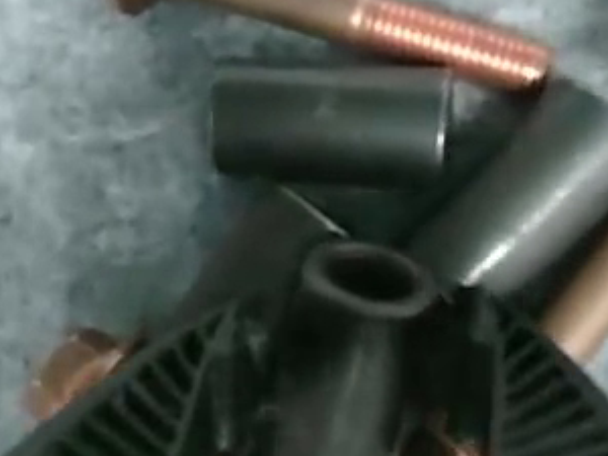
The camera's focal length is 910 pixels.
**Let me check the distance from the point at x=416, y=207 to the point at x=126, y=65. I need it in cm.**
5.2 centimeters

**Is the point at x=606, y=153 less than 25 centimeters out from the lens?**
yes

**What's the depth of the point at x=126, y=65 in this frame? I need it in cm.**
14.7 centimeters

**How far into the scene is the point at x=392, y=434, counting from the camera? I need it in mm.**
117 millimeters

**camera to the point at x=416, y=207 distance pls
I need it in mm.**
135 millimeters

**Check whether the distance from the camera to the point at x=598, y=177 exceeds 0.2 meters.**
no

